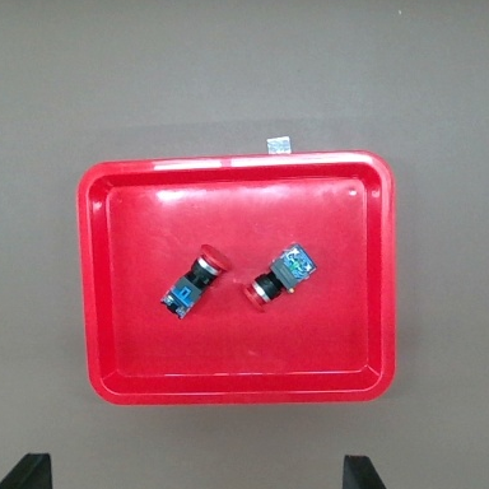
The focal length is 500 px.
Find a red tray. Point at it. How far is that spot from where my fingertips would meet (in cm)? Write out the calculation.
Where the fingertips would meet: at (199, 465), depth ≈ 16.4 cm
Red tray: at (321, 344), depth ≈ 55.2 cm
Ahead = object depth − fingertip depth = 55.2 − 16.4 = 38.8 cm
Right of the fingertips ≈ 11.2 cm
Down from the fingertips ≈ 1.1 cm
Straight-line distance = √(ahead² + right² + down²) = √(38.8² + 11.2² + 1.1²) = 40.4 cm
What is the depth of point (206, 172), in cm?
52.3
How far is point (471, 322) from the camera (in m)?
0.54
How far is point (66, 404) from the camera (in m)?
0.58
